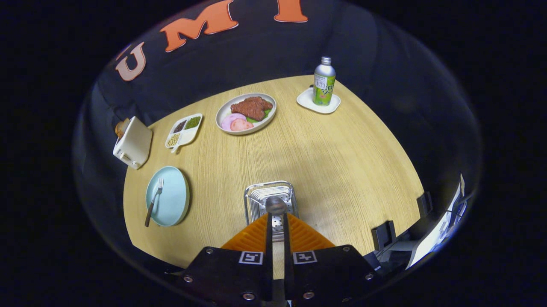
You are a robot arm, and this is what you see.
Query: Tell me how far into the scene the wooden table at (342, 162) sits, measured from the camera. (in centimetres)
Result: 31.3 centimetres.
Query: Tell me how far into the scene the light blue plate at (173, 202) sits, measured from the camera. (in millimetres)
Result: 298 millimetres.
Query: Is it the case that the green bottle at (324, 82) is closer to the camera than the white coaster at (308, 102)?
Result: Yes.
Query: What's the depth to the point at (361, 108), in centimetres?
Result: 40.7 centimetres.
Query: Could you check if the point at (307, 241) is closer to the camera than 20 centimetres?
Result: Yes.
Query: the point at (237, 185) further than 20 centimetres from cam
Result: Yes.
